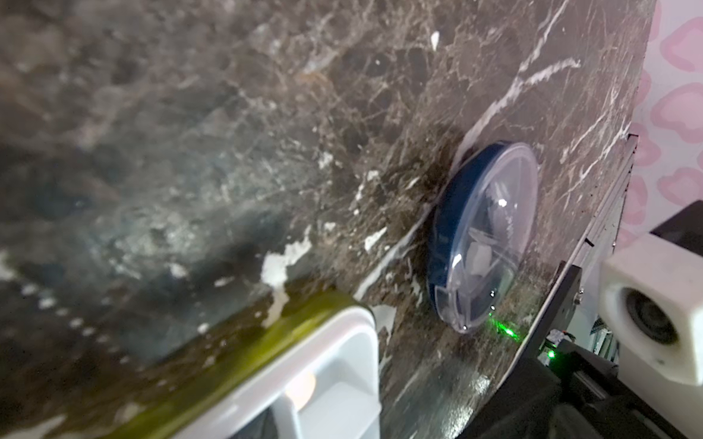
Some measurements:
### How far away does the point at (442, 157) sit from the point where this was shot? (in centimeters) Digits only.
14.1

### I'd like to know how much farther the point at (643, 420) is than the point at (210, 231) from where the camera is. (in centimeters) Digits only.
5.8

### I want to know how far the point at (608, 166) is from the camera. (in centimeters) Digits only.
37.9

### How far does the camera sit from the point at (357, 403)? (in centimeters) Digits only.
12.0

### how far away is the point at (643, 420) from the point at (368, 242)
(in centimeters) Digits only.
13.0

